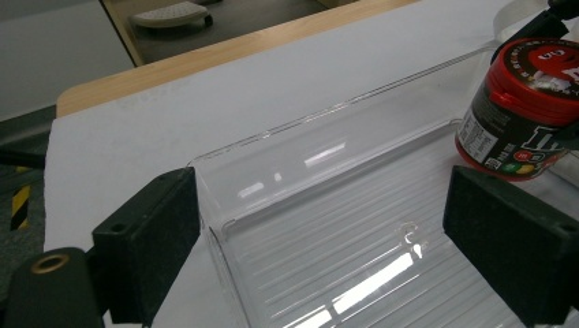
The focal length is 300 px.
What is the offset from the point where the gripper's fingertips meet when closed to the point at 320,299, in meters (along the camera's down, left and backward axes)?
(0.082, -0.010, -0.082)

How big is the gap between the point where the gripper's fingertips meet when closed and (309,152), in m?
0.17

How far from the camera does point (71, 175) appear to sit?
11.05 inches

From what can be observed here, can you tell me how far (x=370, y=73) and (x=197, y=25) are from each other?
172.5 centimetres

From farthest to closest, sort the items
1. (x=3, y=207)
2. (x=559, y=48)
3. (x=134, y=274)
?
(x=3, y=207), (x=559, y=48), (x=134, y=274)

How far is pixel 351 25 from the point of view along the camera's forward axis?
430 millimetres

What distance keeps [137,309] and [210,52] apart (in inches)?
16.91

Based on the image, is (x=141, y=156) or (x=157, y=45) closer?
(x=141, y=156)

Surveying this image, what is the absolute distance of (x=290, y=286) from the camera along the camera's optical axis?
203 millimetres

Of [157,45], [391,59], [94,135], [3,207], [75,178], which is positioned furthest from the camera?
[157,45]

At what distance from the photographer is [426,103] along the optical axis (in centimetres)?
27.3

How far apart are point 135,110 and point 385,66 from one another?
0.30m

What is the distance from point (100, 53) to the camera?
120.1cm

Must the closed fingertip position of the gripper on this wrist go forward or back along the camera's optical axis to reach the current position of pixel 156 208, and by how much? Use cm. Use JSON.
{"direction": "back", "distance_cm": 4.0}

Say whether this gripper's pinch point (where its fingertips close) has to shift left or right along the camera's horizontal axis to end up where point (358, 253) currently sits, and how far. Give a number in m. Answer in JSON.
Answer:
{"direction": "right", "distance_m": 0.040}

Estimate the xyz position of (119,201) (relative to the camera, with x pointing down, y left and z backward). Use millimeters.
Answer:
(33, 149, -257)

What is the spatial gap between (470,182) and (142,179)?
265mm

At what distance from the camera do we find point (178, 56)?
17.01 inches

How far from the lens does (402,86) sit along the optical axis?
0.762 ft

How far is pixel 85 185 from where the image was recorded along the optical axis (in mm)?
272

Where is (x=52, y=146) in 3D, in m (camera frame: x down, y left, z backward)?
(-0.018, 0.249, -0.308)

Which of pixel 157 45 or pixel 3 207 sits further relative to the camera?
pixel 157 45

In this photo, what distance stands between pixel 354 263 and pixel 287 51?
11.57 inches

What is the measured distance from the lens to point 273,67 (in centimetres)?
37.4

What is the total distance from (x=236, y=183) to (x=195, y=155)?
0.08 meters

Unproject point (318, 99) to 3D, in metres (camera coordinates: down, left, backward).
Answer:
(-0.072, -0.032, -0.329)
